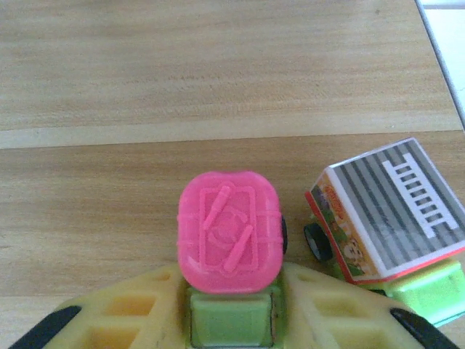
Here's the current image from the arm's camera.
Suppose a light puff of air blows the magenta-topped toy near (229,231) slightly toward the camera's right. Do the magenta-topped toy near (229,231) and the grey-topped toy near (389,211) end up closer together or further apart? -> closer together
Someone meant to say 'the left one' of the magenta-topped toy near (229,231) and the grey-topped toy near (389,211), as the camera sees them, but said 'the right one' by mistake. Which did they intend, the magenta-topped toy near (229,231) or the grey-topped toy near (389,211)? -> the magenta-topped toy
